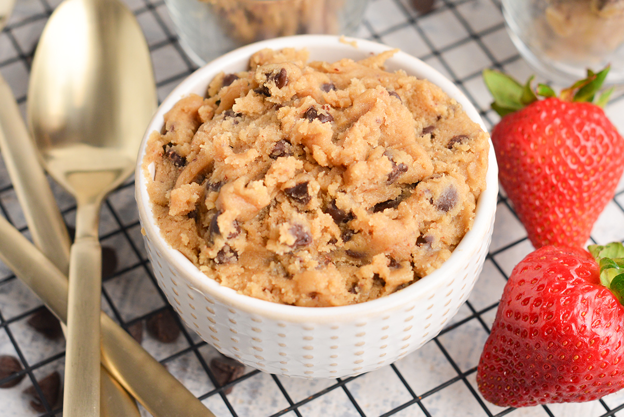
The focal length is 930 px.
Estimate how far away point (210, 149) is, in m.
0.238
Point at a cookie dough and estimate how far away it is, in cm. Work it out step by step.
Pixel: (315, 178)
Edge pixels: (147, 181), (484, 173)
Apparent size = sqrt((484 - 147)^2 + (181 - 173)^2) = 337 px
Real size ≈ 8.4 cm
Distance from the camera = focal length * real size / apparent size = 930 * 8.4 / 337 = 23.2 cm
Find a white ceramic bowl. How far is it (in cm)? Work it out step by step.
Pixel: (312, 325)
Edge pixels: (140, 150), (432, 337)
Apparent size = sqrt((432 - 140)^2 + (337 - 150)^2) = 347 px
Real size ≈ 8.7 cm
Distance from the camera = focal length * real size / apparent size = 930 * 8.7 / 347 = 23.3 cm
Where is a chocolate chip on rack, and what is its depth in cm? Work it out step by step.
Pixel: (47, 391)
Edge pixels: (32, 407), (59, 375)
Apparent size = sqrt((59 - 32)^2 + (407 - 375)^2) = 42 px
Real size ≈ 1.2 cm
Distance from the camera = focal length * real size / apparent size = 930 * 1.2 / 42 = 26.6 cm
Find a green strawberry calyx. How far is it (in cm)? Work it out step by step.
Pixel: (528, 94)
Edge pixels: (490, 91), (612, 89)
Apparent size = sqrt((612 - 490)^2 + (91 - 89)^2) = 122 px
Real size ≈ 3.8 cm
Distance from the camera = focal length * real size / apparent size = 930 * 3.8 / 122 = 29.0 cm
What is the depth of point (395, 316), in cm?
22.8
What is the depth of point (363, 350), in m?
0.237
